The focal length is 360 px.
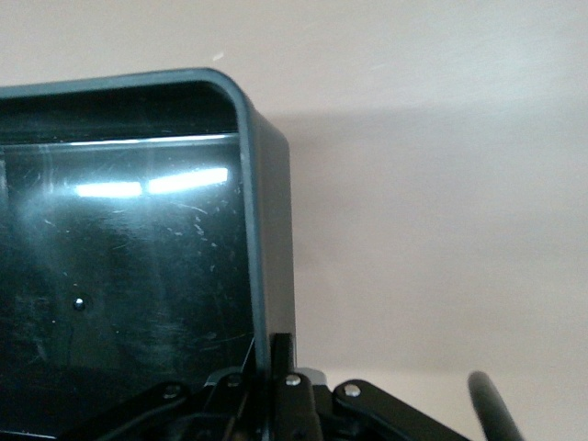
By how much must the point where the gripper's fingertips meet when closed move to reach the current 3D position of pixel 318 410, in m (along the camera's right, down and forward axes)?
(0.017, -0.003, -0.058)

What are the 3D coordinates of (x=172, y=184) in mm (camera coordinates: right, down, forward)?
(-77, -23, 219)

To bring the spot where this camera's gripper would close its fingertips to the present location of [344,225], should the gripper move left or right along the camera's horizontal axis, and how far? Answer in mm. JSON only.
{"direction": "right", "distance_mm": 57}

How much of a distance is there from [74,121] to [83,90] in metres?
0.064

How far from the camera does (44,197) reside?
0.787 feet

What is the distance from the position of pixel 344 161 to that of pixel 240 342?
0.182 m

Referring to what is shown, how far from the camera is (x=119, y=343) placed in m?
0.254

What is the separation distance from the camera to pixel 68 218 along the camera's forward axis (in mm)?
242

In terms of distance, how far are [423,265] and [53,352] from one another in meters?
0.322

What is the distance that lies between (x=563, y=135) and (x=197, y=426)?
353mm

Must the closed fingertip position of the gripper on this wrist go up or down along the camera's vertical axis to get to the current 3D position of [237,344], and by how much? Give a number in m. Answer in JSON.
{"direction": "down", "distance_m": 0.021}

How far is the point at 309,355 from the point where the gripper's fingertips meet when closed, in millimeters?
237

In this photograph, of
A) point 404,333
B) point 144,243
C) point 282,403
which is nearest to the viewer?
point 282,403

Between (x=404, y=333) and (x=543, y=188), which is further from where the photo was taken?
(x=404, y=333)

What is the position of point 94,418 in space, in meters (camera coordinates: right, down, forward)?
(-0.057, 0.055, 0.099)

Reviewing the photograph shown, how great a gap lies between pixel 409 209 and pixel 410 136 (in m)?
0.066

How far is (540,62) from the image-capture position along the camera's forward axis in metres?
0.288

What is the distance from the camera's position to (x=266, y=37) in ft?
0.996

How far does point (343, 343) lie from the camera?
377 millimetres

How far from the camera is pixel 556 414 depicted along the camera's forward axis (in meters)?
0.374

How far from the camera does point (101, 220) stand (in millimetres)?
238

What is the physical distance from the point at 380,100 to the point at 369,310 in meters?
0.203

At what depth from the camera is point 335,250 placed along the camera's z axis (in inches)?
13.76

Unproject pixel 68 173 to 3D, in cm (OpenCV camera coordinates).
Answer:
(-14.8, -3.2, 23.0)

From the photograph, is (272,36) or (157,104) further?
(272,36)

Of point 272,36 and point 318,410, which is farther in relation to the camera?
point 272,36

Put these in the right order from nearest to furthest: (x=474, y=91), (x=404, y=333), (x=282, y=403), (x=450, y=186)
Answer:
(x=282, y=403)
(x=474, y=91)
(x=450, y=186)
(x=404, y=333)
